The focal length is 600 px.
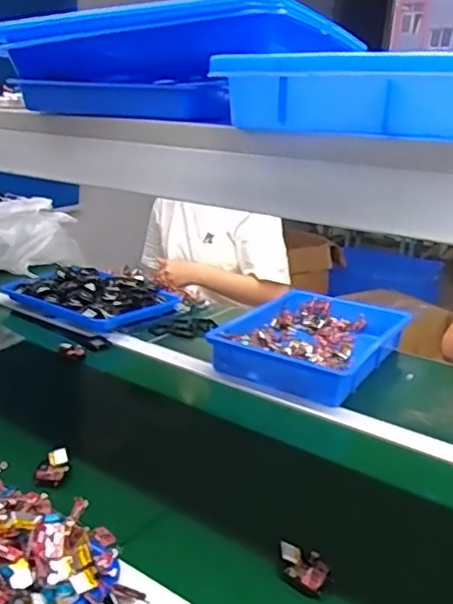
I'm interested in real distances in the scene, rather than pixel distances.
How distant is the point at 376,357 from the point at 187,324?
35.1cm

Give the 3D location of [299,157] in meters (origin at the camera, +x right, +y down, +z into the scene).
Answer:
(0.049, -0.098, 0.413)

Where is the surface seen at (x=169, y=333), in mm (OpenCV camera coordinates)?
(-107, 59, 1131)

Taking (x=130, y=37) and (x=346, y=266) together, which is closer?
(x=130, y=37)

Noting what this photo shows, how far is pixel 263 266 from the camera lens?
139.3 centimetres

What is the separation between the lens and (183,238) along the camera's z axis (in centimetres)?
152.6

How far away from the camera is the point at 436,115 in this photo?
1.094ft

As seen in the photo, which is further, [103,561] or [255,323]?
[255,323]

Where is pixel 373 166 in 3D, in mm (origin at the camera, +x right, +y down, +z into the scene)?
(94, -88, 396)

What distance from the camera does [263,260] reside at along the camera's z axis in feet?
4.587

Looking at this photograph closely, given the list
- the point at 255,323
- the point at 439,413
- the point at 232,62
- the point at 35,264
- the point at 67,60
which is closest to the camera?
the point at 232,62

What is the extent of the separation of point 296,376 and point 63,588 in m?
0.506

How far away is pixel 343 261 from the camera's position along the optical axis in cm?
283.3

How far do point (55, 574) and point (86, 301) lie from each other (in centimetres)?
70.0

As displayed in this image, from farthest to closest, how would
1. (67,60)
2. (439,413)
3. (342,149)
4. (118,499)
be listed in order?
1. (439,413)
2. (118,499)
3. (67,60)
4. (342,149)

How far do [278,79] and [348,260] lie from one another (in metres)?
2.545

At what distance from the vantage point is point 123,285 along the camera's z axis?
120.8cm

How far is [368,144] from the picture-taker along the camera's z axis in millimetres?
392

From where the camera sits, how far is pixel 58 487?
68.1cm

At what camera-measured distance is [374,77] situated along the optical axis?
0.339 meters

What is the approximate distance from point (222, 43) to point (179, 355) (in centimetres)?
54.8

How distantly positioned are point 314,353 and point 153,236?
695mm

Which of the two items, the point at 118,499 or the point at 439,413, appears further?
the point at 439,413
